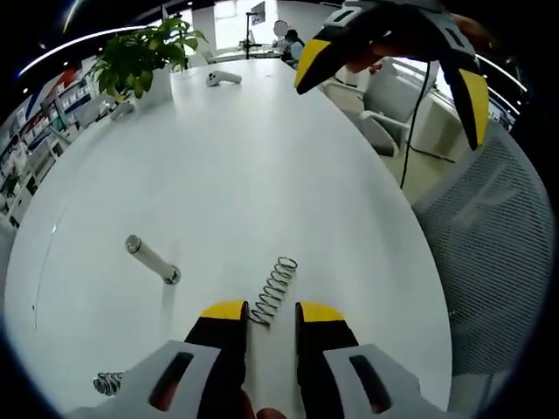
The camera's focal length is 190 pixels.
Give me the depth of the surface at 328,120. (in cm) 30.0
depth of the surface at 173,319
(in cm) 11.1
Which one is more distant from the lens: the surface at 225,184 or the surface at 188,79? surface at 188,79
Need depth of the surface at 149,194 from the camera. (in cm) 18.8
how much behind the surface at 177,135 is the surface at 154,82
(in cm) 8.9
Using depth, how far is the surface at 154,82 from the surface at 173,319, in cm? 63.0
